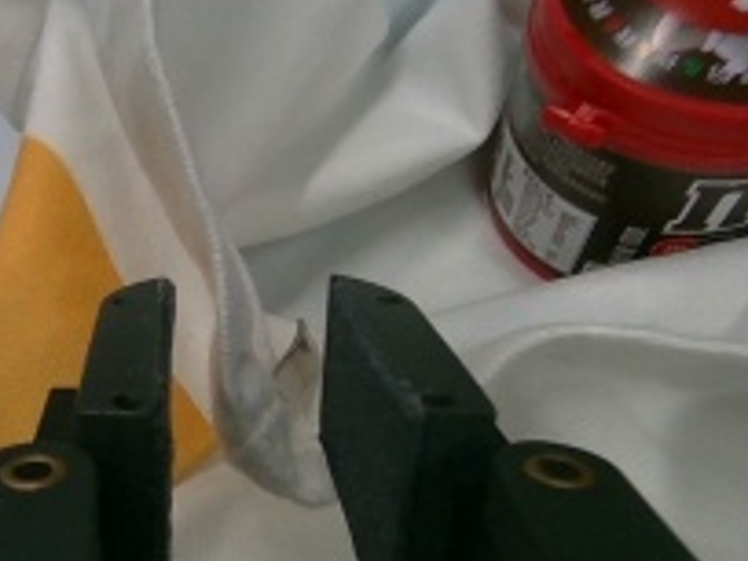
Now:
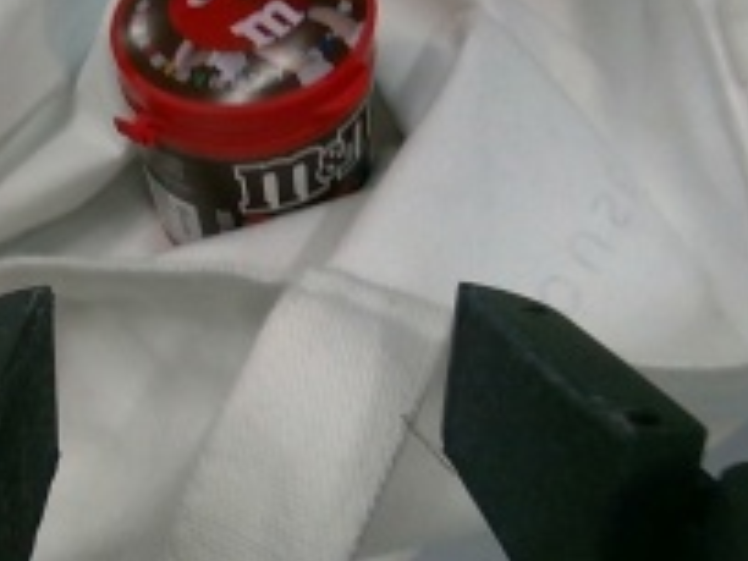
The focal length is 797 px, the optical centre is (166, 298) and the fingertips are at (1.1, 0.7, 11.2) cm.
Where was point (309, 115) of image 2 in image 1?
out of view
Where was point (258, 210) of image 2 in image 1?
[687, 232]
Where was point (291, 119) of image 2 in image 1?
out of view
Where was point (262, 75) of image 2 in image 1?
out of view
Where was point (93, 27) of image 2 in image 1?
out of view
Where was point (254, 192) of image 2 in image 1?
[698, 211]
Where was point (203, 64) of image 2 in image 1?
[698, 47]
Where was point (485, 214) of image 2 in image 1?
out of view
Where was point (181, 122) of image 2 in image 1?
[647, 121]
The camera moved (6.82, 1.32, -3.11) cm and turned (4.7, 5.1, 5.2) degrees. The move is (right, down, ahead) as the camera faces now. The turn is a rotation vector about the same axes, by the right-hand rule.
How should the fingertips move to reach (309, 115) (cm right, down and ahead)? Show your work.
Same point in image 1: out of view, so can't triangulate
Estimated depth ≈ 17.8 cm
Right of the camera = (x − centre x) × depth / focal length = (309 − 166) × 17.8 / 797 = 3.2 cm
Down from the camera = (y − centre y) × depth / focal length = (115 − 298) × 17.8 / 797 = -4.1 cm
Offset = (right, down, depth) − fingertips = (3.2, -4.1, 17.8) − (1.1, 0.7, 11.2) = (2.1, -4.8, 6.6) cm
Between the fingers? no
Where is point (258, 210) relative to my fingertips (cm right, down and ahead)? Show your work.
Same point in image 1: (687, 232)
Lens distortion: small
Without the rotation = (687, 232) rotated by (-4.7, -5.1, -5.2) degrees = (584, 258)
Disparity in x = 584 − 258 = 326 px
Pixels from centre = 584 − 166 = 418 px
Depth = (focal length × move right − pixels from centre × move ahead) / disparity = (797 × 6.82 − 418 × (-3.11)) / 326 = (5435.54 − (-1299.98)) / 326 = 6735.52 / 326 = 20.7 cm
Right of the camera = (x − centre x) × depth / focal length = (258 − 166) × 20.7 / 797 = 2.4 cm
Down from the camera = (y − centre y) × depth / focal length = (210 − 298) × 20.7 / 797 = -2.3 cm
Offset = (right, down, depth) − fingertips = (2.4, -2.3, 20.7) − (1.1, 0.7, 11.2) = (1.3, -3.0, 9.5) cm
Between the fingers? no
